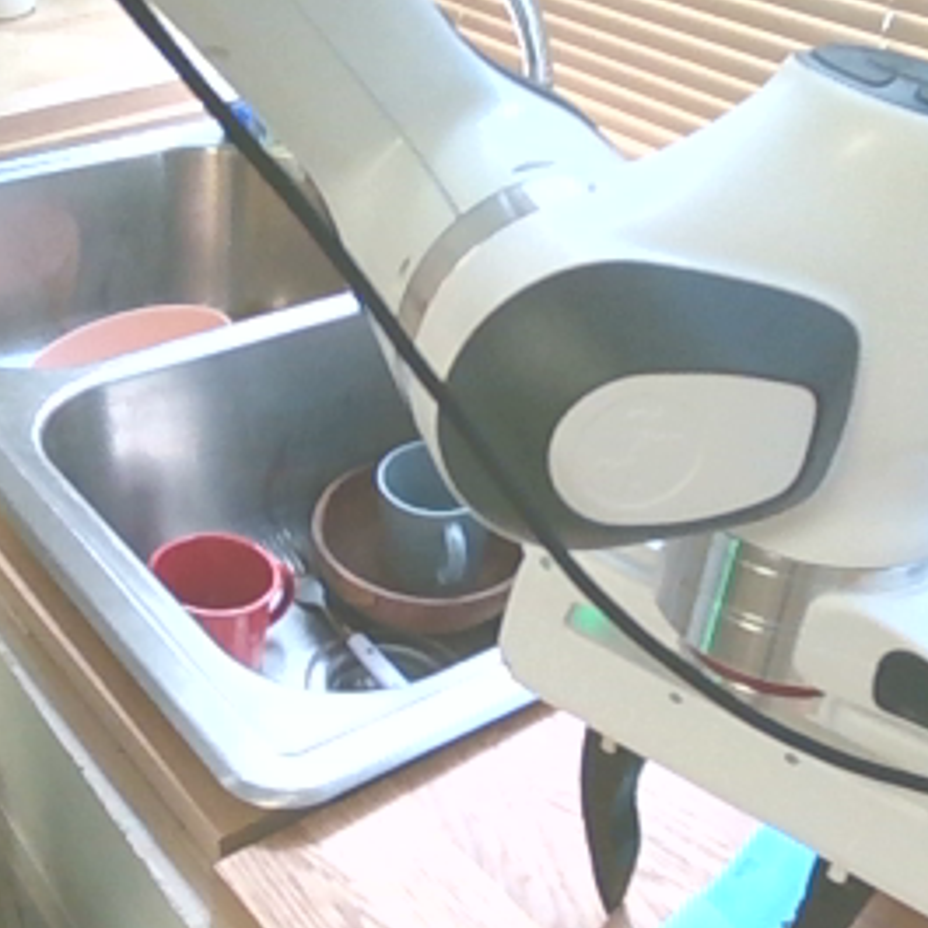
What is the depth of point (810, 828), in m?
0.47
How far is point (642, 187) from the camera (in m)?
0.35
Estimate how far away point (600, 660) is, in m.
0.51
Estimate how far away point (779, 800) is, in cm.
47.6
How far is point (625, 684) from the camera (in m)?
0.50
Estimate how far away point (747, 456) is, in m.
0.36
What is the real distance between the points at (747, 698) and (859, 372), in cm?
14.3
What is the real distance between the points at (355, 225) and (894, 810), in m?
0.25
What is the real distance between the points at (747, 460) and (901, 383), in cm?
5.0
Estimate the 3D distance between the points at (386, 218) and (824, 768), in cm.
22.8
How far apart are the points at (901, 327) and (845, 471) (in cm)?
4.5
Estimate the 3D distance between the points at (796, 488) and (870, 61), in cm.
10.9
